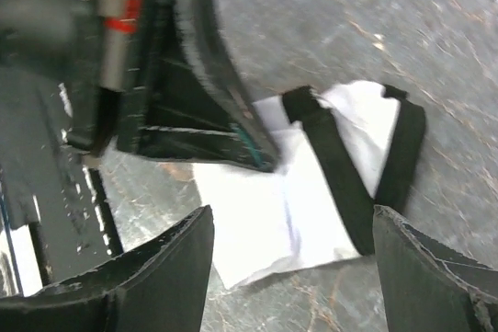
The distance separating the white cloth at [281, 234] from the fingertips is 7.2 cm.
